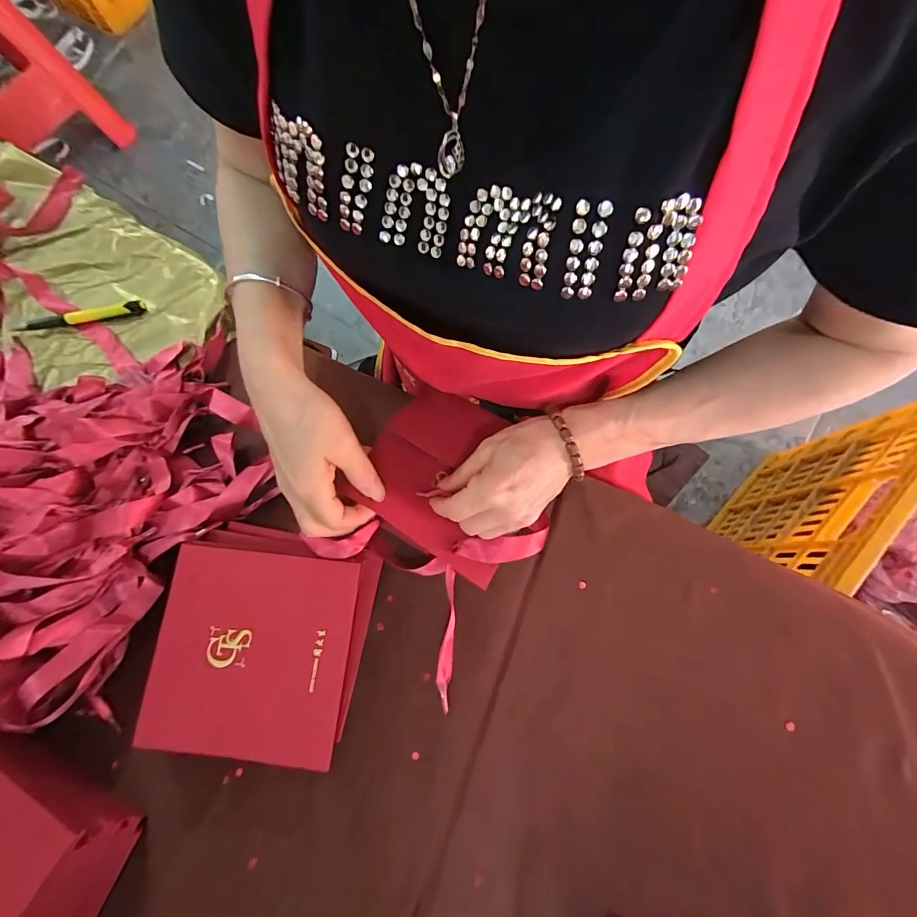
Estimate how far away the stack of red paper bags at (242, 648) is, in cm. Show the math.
Edge pixels: (285, 532), (232, 759)
True span ≈ 18.0 cm
Span in the image = sqrt((285 - 232)^2 + (759 - 532)^2) = 233 px
Focal length ≈ 410 px
Distance from the camera = focal length * true span / span in the image = 410 * 18.0 / 233 = 31.7 cm
